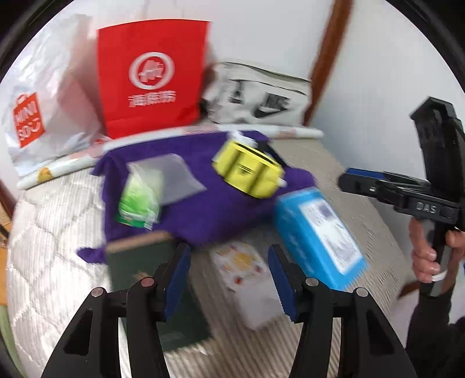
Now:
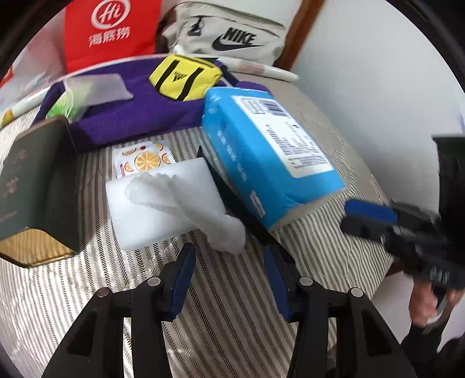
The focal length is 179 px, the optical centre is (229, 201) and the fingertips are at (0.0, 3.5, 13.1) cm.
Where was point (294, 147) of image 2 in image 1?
[340, 249]
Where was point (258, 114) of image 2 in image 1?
[319, 226]
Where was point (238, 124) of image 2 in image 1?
[306, 235]
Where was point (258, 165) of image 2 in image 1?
[322, 268]
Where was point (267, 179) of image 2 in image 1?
[326, 276]
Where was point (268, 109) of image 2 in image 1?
[323, 215]
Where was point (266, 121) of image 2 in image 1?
[323, 231]
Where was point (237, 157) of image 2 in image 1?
[305, 257]
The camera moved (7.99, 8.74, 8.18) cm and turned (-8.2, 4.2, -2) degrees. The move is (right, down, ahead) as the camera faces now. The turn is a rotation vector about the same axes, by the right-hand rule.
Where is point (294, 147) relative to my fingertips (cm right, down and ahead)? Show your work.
Match in image 1: (340, 249)
Lens distortion: too large to triangulate
Depth ≈ 14.4 cm
Right of the camera ≈ 5.7 cm
Down from the camera ≈ -4.7 cm
Offset = (right, down, depth) − fingertips = (5.7, -4.7, 14.4) − (0.0, 3.5, 13.1) = (5.7, -8.2, 1.3) cm
Is that point where the fingertips would close? no
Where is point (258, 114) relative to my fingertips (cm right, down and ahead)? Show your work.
Match in image 1: (319, 226)
Lens distortion: too large to triangulate
Depth ≈ 15.5 cm
Right of the camera ≈ 2.7 cm
Down from the camera ≈ -8.3 cm
Offset = (right, down, depth) − fingertips = (2.7, -8.3, 15.5) − (0.0, 3.5, 13.1) = (2.7, -11.8, 2.4) cm
Is that point where the fingertips would close? no
